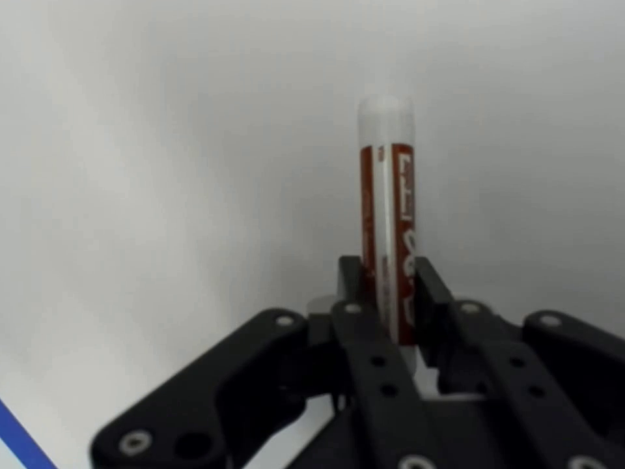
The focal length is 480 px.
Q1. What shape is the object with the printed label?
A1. It is a long, thin cylinder.

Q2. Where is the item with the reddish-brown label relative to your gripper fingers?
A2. It is between the tips of your black gripper fingers.

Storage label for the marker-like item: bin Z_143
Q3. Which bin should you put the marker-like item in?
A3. Bin Z_143

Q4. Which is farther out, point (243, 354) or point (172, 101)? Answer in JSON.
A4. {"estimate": "point (172, 101)"}

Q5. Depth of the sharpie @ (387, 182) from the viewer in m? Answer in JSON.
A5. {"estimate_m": 0.151}

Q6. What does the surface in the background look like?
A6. It is a plain, smooth, whitish-grey surface.

